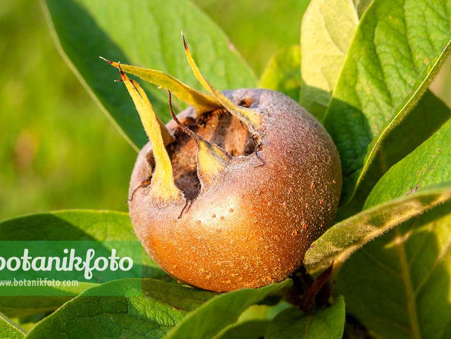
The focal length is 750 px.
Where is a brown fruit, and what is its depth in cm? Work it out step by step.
Pixel: (234, 188)
Edge pixels: (142, 241), (329, 137)
Apparent span = sqrt((329 - 142)**2 + (241 - 137)**2) = 214 px
Physical span ~ 3.9 cm
Depth = focal length * physical span / apparent span = 750 * 3.9 / 214 = 13.7 cm
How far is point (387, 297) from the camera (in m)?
0.172
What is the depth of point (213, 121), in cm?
15.5
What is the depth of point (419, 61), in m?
0.150
